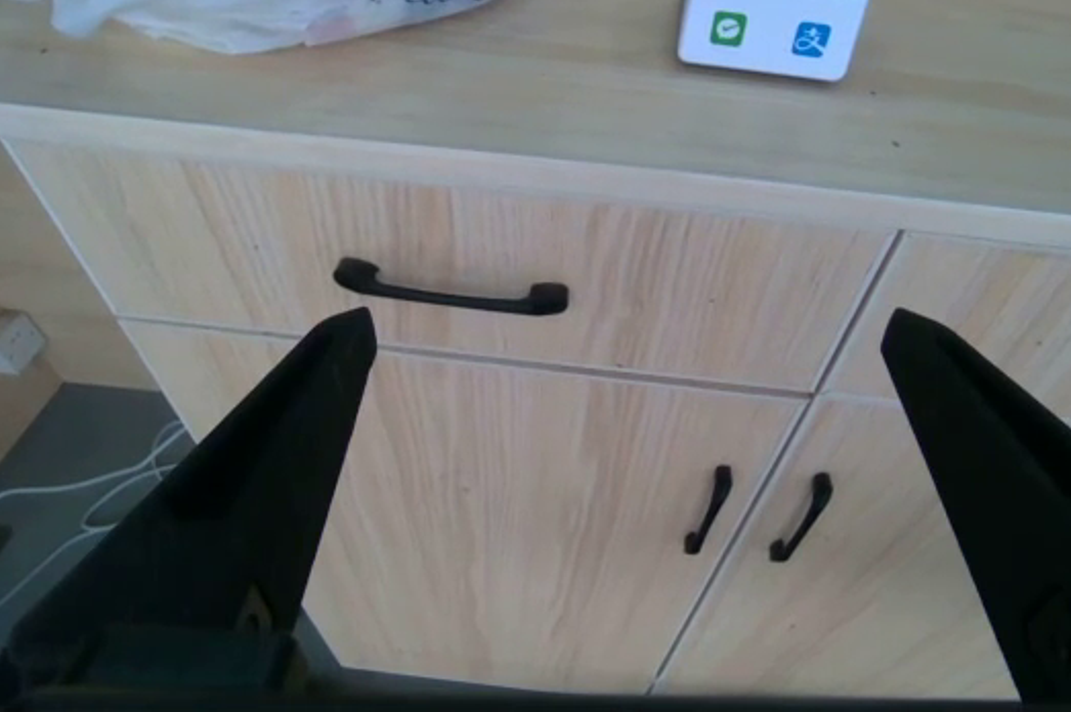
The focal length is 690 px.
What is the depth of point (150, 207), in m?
0.359
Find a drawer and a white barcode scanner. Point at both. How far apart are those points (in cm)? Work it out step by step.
Drawer: at (715, 295), depth ≈ 36.7 cm
White barcode scanner: at (775, 25), depth ≈ 36.5 cm
Gap in the image plane ≈ 14.6 cm
Depth gap = 36.7 - 36.5 = 0.2 cm
Total distance = sqrt(gap in the image plane^2 + depth gap^2) = sqrt(14.6^2 + 0.2^2) = 14.6 cm
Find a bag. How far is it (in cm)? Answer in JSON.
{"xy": [238, 15], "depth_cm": 33.6}
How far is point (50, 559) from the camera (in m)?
1.161
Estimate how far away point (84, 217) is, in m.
0.370
